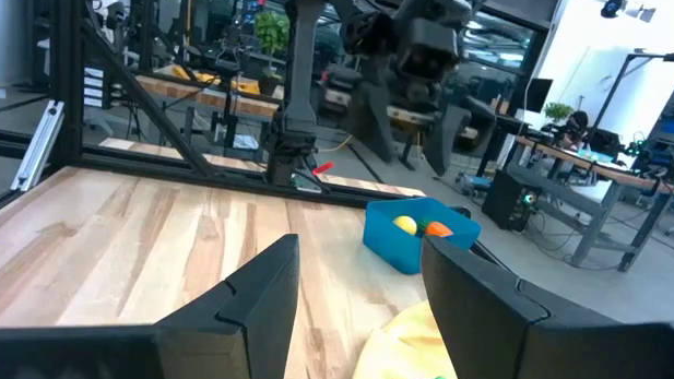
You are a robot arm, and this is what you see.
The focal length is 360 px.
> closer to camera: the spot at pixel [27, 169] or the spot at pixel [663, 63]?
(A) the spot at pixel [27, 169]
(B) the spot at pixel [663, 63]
(A)
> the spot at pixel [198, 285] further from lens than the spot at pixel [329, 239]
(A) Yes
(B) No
(B)
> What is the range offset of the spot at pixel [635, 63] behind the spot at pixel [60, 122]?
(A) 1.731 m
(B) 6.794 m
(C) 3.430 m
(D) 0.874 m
(C)
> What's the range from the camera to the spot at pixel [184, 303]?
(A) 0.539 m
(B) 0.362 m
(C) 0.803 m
(B)
